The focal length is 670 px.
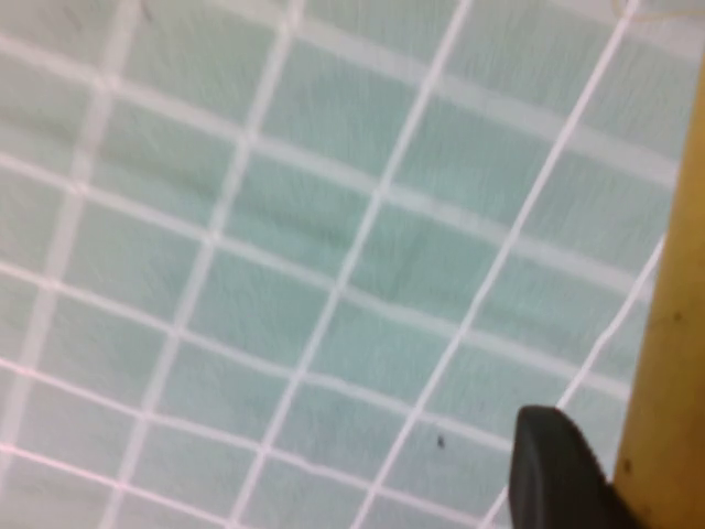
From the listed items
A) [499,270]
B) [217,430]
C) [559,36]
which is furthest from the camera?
[217,430]

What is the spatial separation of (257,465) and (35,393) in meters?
0.09

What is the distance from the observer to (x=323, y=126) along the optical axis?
8.71 inches

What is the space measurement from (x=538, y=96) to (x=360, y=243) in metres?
0.08

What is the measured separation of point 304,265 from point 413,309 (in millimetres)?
43

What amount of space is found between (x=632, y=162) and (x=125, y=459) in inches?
8.83

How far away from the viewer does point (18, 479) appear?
0.28 meters

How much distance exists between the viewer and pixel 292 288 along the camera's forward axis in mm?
243

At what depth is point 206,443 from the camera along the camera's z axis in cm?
27.2

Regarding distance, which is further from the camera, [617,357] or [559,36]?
[617,357]

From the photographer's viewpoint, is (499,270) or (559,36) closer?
(559,36)

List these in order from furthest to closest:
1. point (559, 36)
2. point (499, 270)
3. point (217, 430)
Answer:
1. point (217, 430)
2. point (499, 270)
3. point (559, 36)

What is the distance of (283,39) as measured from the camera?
0.700 feet

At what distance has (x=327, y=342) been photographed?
25.1 cm

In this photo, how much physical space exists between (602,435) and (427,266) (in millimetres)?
100

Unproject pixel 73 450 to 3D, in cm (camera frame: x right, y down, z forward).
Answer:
(-11.4, 7.0, 27.6)

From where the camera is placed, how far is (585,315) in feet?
0.80

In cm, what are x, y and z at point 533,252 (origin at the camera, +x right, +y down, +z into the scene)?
(6.4, -0.9, 23.5)

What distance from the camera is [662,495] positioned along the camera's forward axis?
80mm

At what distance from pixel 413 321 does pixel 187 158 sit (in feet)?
0.32

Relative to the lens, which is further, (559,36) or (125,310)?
(125,310)

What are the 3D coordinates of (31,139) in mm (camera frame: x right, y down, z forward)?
(-107, -47, 226)

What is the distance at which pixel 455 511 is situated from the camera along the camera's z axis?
0.28 metres
